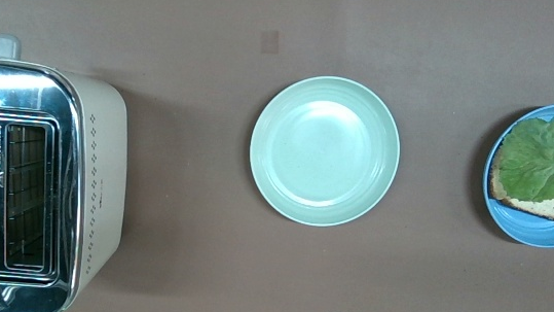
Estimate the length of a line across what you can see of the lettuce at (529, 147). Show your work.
Actual size ≈ 10.6 cm
Edge pixels: (529, 119), (529, 200)
Size in the image = 200 − 119 = 81 px
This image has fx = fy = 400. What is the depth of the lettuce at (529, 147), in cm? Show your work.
Depth = focal length × actual size / size in the image = 400 × 10.6 / 81 = 52.3 cm
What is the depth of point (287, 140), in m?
0.538
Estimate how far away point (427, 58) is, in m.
0.533
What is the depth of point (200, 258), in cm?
57.0
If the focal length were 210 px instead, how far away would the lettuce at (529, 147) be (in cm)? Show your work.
Depth = focal length × actual size / size in the image = 210 × 10.6 / 81 = 27.5 cm
